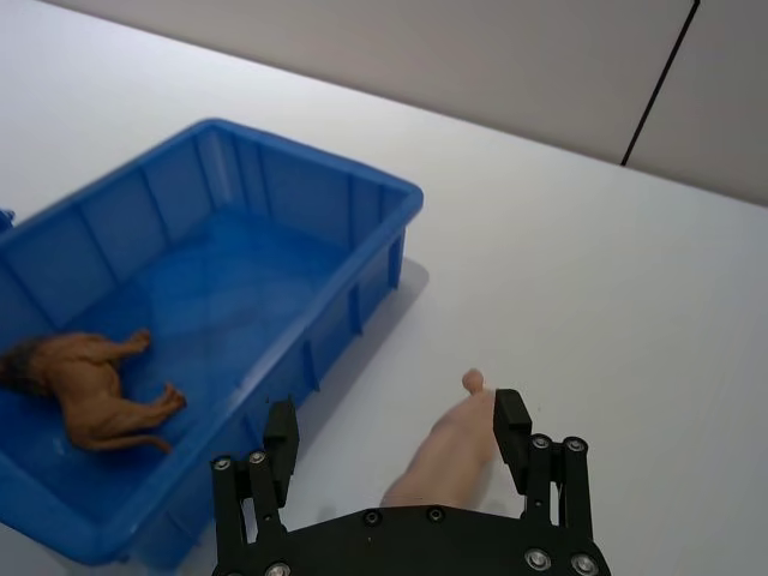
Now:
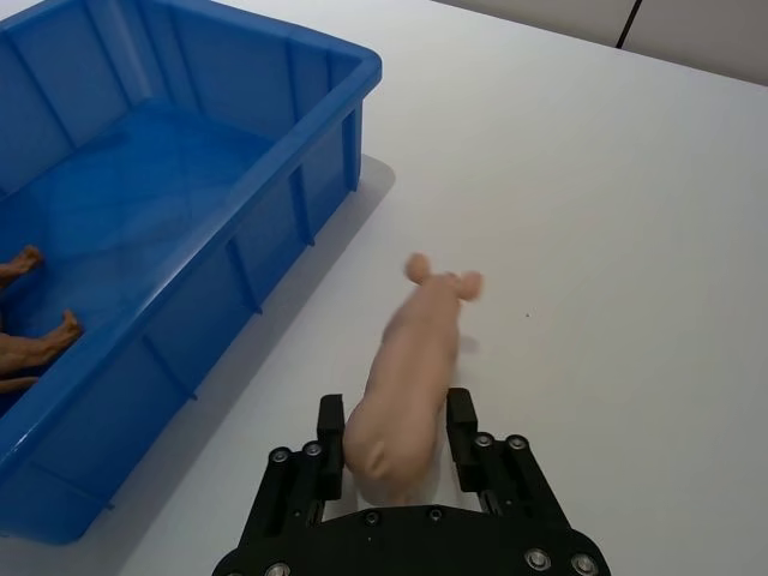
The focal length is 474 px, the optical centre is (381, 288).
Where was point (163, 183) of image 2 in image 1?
[240, 276]
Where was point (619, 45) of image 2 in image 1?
[624, 162]
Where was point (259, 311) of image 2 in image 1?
[317, 389]
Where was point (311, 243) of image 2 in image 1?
[360, 333]
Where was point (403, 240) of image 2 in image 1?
[434, 333]
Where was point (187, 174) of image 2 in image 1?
[259, 269]
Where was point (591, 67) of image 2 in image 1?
[598, 183]
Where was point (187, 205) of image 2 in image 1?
[259, 296]
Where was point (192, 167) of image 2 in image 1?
[263, 263]
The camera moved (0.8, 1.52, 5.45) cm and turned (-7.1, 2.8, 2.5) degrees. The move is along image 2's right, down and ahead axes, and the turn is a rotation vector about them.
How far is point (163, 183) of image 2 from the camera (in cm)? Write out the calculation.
In image 1: (240, 276)
Lens distortion: small
Corrected for the turn = (240, 276) rotated by (7.1, -2.8, -2.5) degrees = (211, 223)
Disparity in x = 211 - 163 = 48 px
Pixels from centre = 211 - 381 = -170 px
Depth = (focal length * move right - pixels from centre * move ahead) / disparity = (474 * 0.8 - (-170) * 5.45) / 48 = (379.2 - (-926.5)) / 48 = 1305.7 / 48 = 27.2 cm
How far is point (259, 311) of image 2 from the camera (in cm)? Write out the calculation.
In image 1: (317, 389)
Lens distortion: small
Corrected for the turn = (317, 389) rotated by (7.1, -2.8, -2.5) degrees = (298, 333)
Disparity in x = 298 - 259 = 39 px
Pixels from centre = 298 - 381 = -83 px
Depth = (focal length * move right - pixels from centre * move ahead) / disparity = (474 * 0.8 - (-83) * 5.45) / 39 = (379.2 - (-452.35)) / 39 = 831.55 / 39 = 21.3 cm
